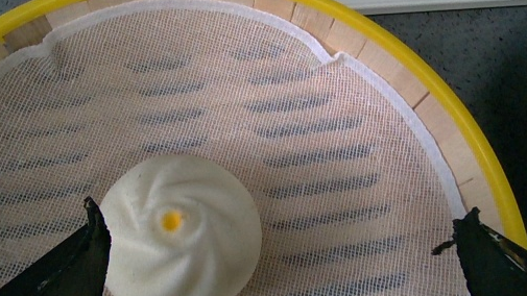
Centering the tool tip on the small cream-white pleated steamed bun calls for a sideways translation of 27 millimeters left.
